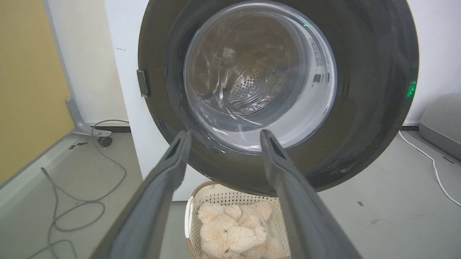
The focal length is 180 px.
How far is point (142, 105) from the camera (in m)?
0.452
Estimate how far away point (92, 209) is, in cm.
63.7
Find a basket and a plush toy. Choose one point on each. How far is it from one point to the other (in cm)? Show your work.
Basket: at (211, 192), depth: about 57.6 cm
Plush toy: at (229, 239), depth: about 43.2 cm
Offset in the image plane: about 8.5 cm
Depth offset = 57.6 - 43.2 = 14.4 cm
Total distance = sqrt(offset in the image plane^2 + depth offset^2) = sqrt(8.5^2 + 14.4^2) = 16.7 cm
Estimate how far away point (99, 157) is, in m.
0.896
